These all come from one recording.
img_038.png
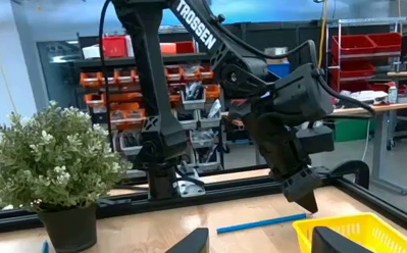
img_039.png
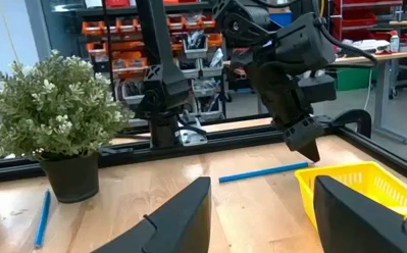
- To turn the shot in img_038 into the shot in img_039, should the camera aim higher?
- No
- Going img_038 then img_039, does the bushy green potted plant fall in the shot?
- No
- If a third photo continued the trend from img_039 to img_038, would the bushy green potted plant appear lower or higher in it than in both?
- Lower
